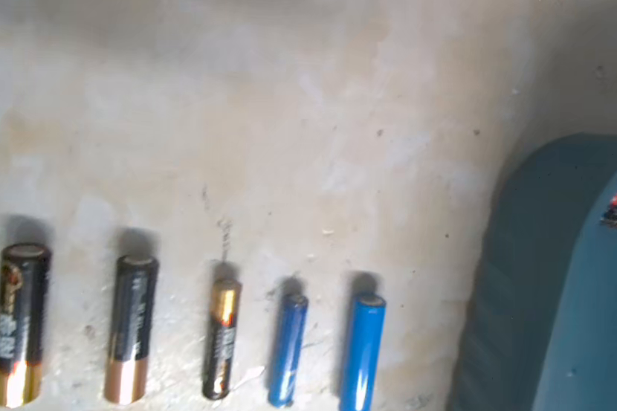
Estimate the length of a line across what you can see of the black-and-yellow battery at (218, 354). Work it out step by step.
Real size ≈ 4.5 cm
Opposite edges: (214, 399), (227, 278)
Size in pixels = √((227 − 214)² + (399 − 278)²) = 122 px
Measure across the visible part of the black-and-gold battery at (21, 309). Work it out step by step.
Real size ≈ 5.3 cm
Opposite edges: (13, 408), (27, 243)
Size in pixels = √((27 − 13)² + (408 − 243)²) = 166 px
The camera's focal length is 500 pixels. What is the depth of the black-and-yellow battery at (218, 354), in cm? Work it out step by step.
Depth = focal length × real size / size in pixels = 500 × 4.5 / 122 = 18.4 cm
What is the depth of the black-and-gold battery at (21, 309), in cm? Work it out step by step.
Depth = focal length × real size / size in pixels = 500 × 5.3 / 166 = 16.0 cm
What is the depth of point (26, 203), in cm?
16.4
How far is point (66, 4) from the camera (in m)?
0.157
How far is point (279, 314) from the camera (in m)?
0.201
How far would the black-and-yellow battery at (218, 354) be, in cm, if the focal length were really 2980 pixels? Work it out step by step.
Depth = focal length × real size / size in pixels = 2980 × 4.5 / 122 = 109.9 cm
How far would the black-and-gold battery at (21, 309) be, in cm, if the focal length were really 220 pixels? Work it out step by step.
Depth = focal length × real size / size in pixels = 220 × 5.3 / 166 = 7.0 cm
